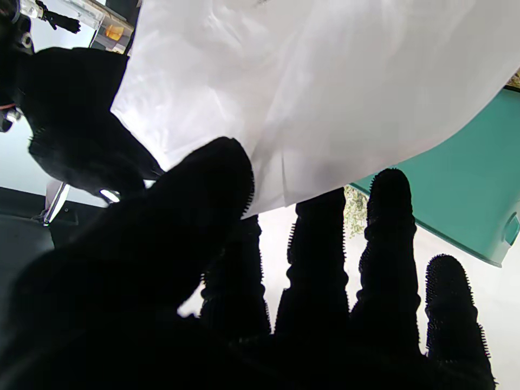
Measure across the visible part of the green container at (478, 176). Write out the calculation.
Real size ≈ 14.5 cm
Edge pixels: (437, 235), (514, 90)
Size in the image = √((514 − 437)² + (235 − 90)²) = 164 px
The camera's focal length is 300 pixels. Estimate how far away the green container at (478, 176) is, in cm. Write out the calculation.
Distance = focal length × real size / size in the image = 300 × 14.5 / 164 = 26.5 cm
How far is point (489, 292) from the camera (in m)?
0.506
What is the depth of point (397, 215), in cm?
12.8
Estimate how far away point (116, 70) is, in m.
0.186
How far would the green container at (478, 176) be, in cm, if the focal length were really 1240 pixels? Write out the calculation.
Distance = focal length × real size / size in the image = 1240 × 14.5 / 164 = 109.6 cm
